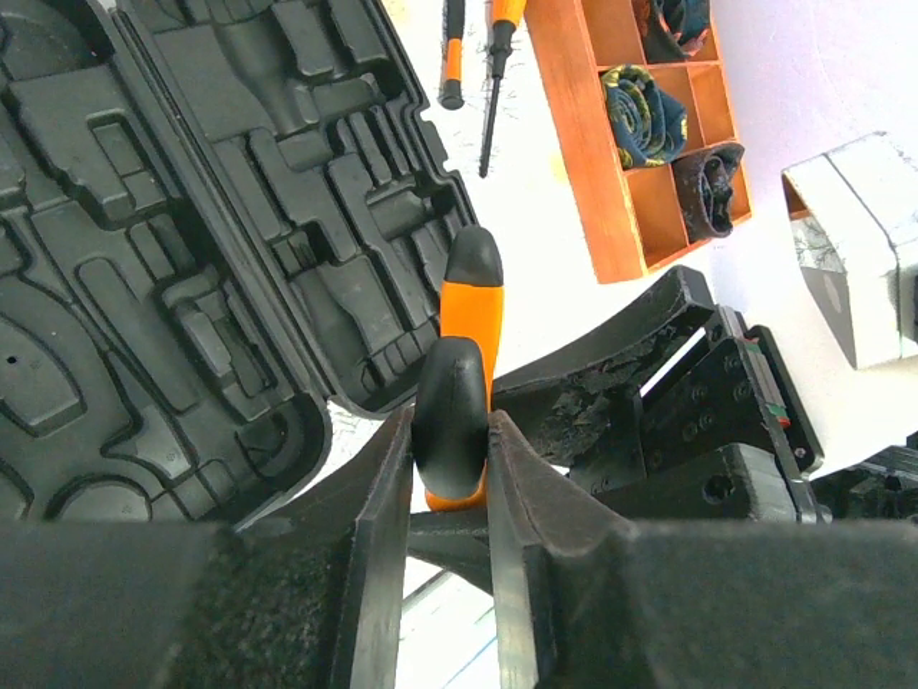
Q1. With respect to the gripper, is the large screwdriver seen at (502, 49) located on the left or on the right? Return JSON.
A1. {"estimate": "right"}

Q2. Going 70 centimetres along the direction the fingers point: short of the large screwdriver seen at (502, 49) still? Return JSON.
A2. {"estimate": false}

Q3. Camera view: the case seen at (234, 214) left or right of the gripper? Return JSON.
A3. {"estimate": "left"}

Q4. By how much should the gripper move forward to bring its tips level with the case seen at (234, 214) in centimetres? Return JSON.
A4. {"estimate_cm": 13.9}

